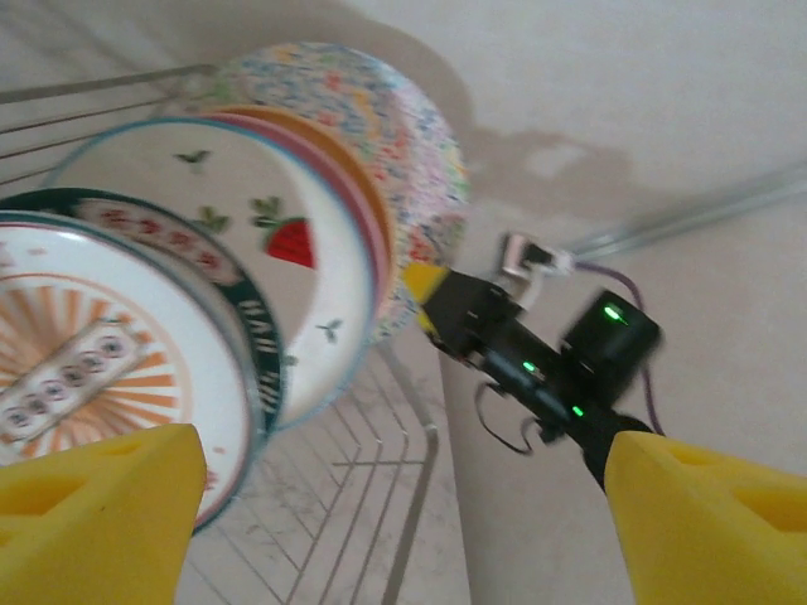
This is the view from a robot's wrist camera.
lateral delta fingertips to the strawberry plate seen at (251,213)
Give it in millimetres. Digits only. Count right as positive.
=> -94
What side-to-side motion aligns the claw with the sunburst plate seen at (100,364), in millimetres? Digits only. Count right as positive.
=> -143
distance camera the sunburst plate seen at (100,364)
Give it in millimetres. Digits only.
=> 228
The strawberry plate seen at (251,213) is how far from the camera, in millimetres? Digits only.
=> 294
